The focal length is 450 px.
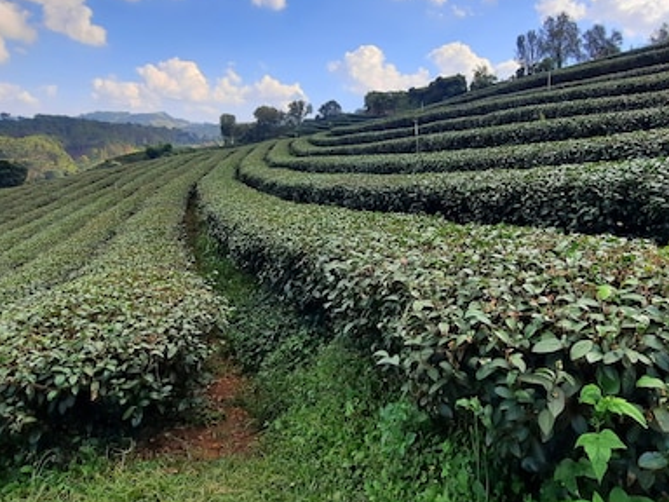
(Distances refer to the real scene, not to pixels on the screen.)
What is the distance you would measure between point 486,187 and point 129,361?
5.98 meters

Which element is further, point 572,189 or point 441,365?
point 572,189

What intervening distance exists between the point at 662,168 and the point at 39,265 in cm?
1232

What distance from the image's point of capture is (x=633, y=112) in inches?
497

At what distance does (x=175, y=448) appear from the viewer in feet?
13.6

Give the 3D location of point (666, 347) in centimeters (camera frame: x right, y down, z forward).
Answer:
(157, 45, 206)

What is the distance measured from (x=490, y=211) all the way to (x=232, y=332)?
459cm

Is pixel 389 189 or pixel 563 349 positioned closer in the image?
pixel 563 349

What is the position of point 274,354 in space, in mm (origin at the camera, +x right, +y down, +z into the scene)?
(-708, 1234, 5874)

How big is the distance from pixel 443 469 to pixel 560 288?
1319mm

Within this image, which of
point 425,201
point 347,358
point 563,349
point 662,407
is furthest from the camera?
point 425,201

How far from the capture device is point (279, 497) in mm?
3493

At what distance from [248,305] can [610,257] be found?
5.51 metres

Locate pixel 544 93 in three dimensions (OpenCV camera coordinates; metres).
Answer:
(11.56, -8.65, 22.61)

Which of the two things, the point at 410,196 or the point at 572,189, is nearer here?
the point at 572,189

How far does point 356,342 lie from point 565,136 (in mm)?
13494

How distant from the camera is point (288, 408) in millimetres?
4754

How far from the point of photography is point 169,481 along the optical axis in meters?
3.61

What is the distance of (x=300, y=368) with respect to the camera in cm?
531

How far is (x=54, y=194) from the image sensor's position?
33.7 meters

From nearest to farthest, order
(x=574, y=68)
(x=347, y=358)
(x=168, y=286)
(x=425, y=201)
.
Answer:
1. (x=347, y=358)
2. (x=168, y=286)
3. (x=425, y=201)
4. (x=574, y=68)

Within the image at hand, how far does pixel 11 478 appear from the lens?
3662 millimetres

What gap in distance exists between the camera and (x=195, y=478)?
369 cm
